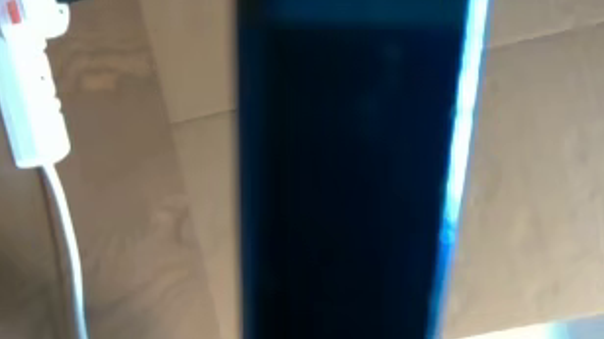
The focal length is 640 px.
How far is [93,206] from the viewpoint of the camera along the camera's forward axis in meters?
0.668

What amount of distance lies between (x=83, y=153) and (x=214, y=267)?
15.93 inches

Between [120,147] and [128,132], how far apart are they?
0.040 m

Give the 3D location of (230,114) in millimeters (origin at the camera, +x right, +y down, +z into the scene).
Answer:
(-110, -85, 984)

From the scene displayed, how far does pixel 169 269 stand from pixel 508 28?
1.878ft

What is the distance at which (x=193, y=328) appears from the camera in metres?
0.905

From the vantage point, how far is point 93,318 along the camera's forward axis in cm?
61.5

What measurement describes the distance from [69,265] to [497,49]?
0.629 meters

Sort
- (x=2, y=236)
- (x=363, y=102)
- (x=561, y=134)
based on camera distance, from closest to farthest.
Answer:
1. (x=363, y=102)
2. (x=2, y=236)
3. (x=561, y=134)

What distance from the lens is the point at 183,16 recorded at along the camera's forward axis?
95.3 centimetres

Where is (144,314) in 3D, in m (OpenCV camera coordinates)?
(-0.180, 0.164, 0.741)

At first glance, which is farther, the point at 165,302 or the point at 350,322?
the point at 165,302

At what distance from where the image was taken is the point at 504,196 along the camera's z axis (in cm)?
93.2

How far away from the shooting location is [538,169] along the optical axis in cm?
91.8

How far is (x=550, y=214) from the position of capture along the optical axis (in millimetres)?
928

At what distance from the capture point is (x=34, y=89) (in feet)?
1.786

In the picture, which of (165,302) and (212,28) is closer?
(165,302)

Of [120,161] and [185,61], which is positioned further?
[185,61]

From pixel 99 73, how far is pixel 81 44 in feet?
0.151

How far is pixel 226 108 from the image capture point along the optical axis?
98.9 centimetres

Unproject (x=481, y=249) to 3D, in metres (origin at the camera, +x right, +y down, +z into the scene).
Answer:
(0.268, 0.119, 0.953)

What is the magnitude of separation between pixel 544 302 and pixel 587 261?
89mm

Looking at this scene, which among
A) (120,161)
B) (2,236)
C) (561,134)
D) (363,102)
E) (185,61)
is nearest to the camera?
(363,102)
